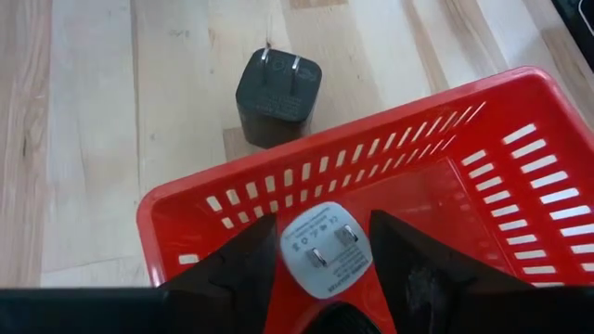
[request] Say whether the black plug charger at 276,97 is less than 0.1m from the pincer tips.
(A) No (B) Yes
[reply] B
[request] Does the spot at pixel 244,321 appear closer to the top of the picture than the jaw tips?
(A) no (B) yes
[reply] A
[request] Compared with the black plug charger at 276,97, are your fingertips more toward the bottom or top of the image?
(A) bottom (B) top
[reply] A
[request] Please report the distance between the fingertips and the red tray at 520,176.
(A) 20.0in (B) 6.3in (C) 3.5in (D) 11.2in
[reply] C
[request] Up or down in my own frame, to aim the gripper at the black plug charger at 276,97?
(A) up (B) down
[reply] A
